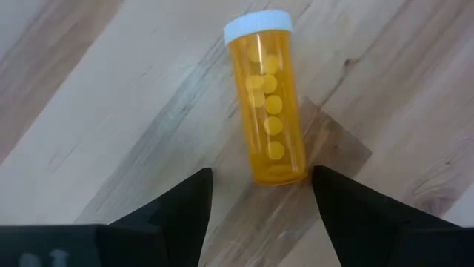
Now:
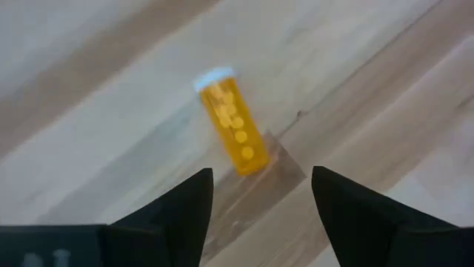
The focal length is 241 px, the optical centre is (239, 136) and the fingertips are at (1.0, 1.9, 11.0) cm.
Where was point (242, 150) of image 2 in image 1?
[269, 145]
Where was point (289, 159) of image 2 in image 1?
[343, 133]
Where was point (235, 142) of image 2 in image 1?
[261, 131]
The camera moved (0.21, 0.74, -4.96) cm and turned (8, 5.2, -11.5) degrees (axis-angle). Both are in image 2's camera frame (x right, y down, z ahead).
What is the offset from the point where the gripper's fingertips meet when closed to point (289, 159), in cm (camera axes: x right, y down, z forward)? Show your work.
In image 1: (343, 133)
Lens distortion: small
Without the rotation = (343, 133) rotated by (-8, -5.2, 11.5) degrees = (315, 184)
Parallax in x = 315 - 289 = 26 px
Pixels from centre = 315 - 239 = 76 px
Depth = (focal length * move right - pixels from centre * move ahead) / parallax = (241 * 0.21 - 76 * (-4.96)) / 26 = (50.61 - (-376.96)) / 26 = 427.57 / 26 = 16.4 cm
Right of the camera = (x - centre x) * depth / focal length = (289 - 239) * 16.4 / 241 = 3.4 cm
Down from the camera = (y - centre y) * depth / focal length = (159 - 136) * 16.4 / 241 = 1.6 cm
From the fingertips = (right, down, depth) - fingertips = (3.4, 1.6, 16.4) - (1.0, 1.9, 11.0) = (2.4, -0.3, 5.4) cm
Between the fingers? no
